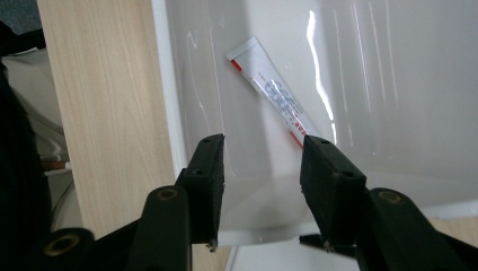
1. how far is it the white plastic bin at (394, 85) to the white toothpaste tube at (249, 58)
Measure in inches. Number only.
5.8
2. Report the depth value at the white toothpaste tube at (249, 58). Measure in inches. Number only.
9.6
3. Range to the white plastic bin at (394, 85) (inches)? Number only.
9.7
